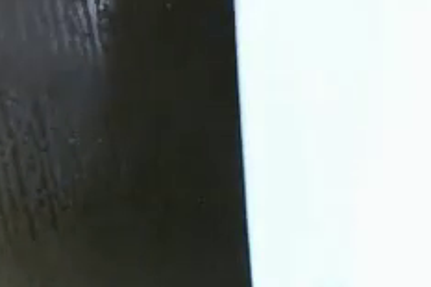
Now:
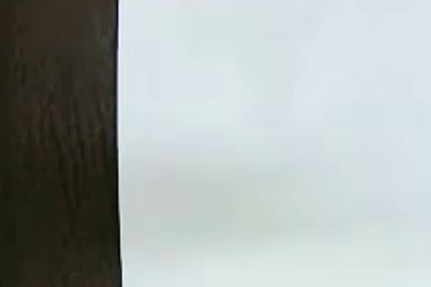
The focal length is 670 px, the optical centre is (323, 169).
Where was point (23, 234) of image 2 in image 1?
out of view
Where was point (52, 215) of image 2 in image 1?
out of view
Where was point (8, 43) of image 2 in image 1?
out of view
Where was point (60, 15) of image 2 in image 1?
out of view
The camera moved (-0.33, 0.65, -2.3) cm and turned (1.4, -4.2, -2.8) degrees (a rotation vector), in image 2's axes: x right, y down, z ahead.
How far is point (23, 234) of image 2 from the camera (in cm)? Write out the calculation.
Match in image 1: out of view, so can't triangulate
Estimated depth ≈ 19.6 cm
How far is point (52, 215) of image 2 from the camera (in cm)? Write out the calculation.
Match in image 1: out of view, so can't triangulate
Estimated depth ≈ 19.8 cm
